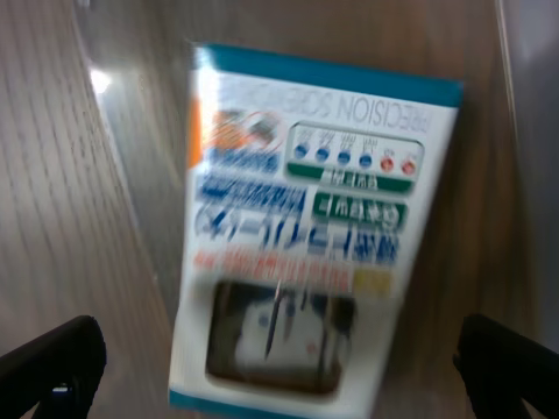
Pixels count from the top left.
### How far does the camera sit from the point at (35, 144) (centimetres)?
16.0

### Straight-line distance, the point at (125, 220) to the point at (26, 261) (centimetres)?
5.3

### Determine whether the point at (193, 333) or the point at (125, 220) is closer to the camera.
point at (193, 333)

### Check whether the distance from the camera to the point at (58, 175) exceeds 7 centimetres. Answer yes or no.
yes

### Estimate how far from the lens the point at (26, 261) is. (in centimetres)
17.1

